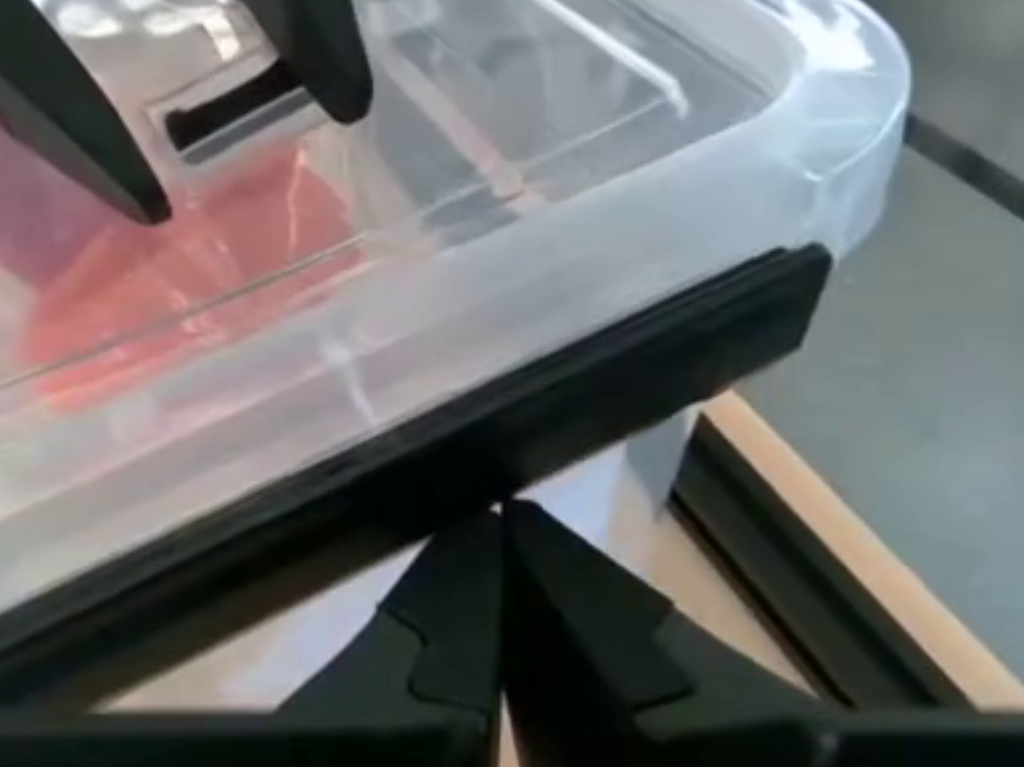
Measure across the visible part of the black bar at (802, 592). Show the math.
True size: about 2.9 cm
Opposite edges: (766, 626), (838, 559)
Size in pixels = sqrt((838 - 766)^2 + (626 - 559)^2) = 98 px
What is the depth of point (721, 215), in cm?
10.5
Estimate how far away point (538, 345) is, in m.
0.102
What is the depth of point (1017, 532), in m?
1.022
